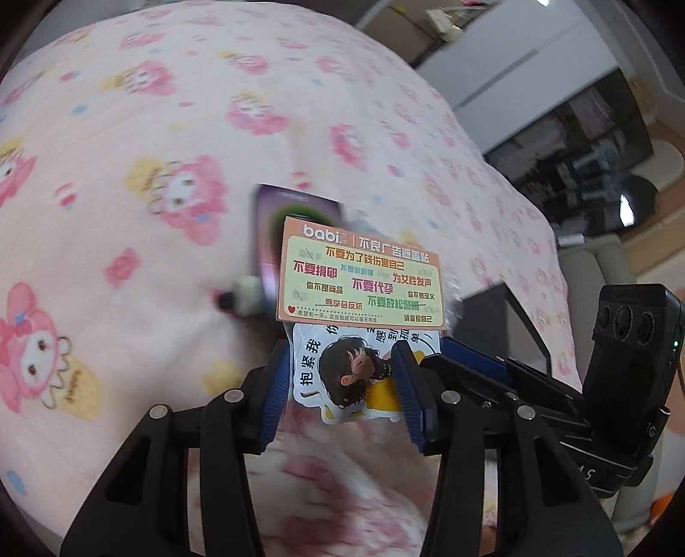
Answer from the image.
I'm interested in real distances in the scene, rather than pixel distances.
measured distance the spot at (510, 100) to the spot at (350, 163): 176.5 cm
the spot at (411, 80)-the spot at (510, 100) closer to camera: the spot at (411, 80)
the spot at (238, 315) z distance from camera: 20.3 cm
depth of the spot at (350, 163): 35.1 cm
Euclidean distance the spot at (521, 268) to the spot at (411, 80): 79.7 cm
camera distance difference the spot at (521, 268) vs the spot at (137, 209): 58.3 cm
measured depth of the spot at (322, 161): 31.8 cm
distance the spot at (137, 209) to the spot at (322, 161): 23.2 cm
